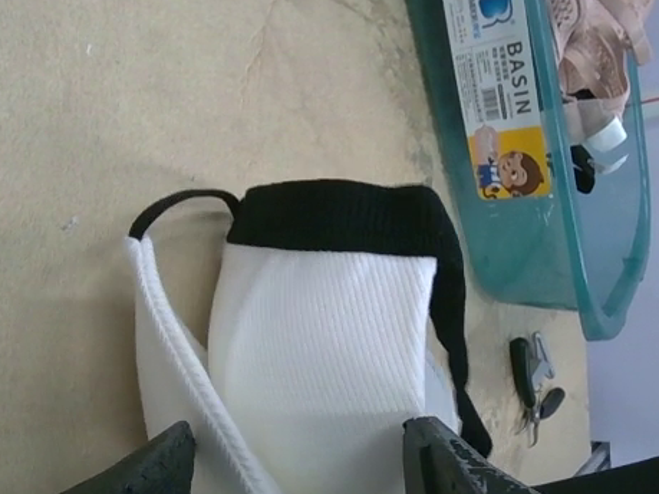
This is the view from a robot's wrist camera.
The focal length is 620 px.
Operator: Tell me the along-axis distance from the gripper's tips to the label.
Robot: 0.261 m more.
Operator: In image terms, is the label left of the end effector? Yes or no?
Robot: no
